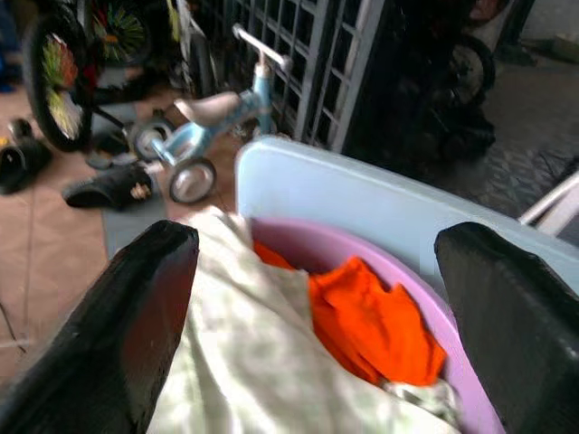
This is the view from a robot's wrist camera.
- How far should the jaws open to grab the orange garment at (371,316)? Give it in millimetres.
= 117
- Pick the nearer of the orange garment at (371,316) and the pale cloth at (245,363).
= pale cloth
